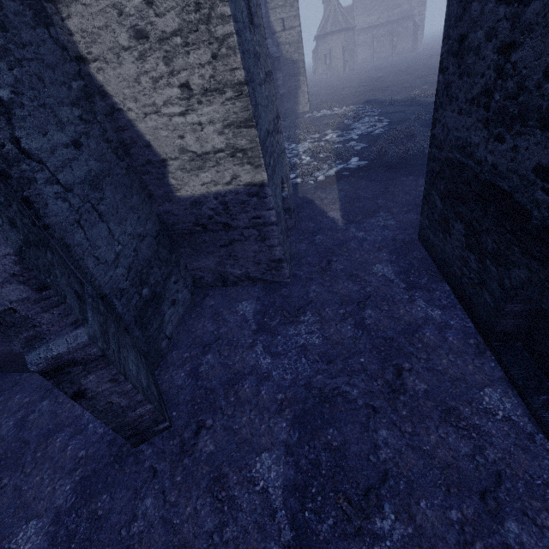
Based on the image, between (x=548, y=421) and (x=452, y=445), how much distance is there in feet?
3.87

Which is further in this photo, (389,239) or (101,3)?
(389,239)

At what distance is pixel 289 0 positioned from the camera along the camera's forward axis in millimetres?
23141

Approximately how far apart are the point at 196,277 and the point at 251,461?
4.45 metres

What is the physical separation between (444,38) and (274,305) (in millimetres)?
5784

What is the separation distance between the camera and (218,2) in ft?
12.4

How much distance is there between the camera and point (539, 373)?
3844 millimetres

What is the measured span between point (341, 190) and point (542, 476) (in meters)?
9.23

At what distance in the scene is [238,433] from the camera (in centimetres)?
418

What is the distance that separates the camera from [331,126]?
19812mm

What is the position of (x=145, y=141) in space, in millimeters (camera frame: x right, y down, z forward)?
(-2386, -2466, 5074)

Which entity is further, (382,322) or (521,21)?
(382,322)

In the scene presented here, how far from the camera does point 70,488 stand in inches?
160

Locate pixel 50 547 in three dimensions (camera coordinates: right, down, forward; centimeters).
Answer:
(-289, 352, 354)

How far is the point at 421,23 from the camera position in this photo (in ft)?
210

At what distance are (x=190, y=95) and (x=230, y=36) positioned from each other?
1045mm

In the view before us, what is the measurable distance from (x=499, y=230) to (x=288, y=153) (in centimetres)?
1426

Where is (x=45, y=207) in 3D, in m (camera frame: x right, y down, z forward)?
(-3.01, -0.89, 3.61)

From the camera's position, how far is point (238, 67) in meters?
4.22

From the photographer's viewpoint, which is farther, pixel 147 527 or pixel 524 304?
pixel 524 304

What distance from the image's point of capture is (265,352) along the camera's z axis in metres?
5.28

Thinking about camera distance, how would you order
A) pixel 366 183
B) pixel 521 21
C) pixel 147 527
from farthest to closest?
pixel 366 183 → pixel 147 527 → pixel 521 21

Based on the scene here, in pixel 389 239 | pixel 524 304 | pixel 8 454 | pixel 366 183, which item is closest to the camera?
pixel 524 304
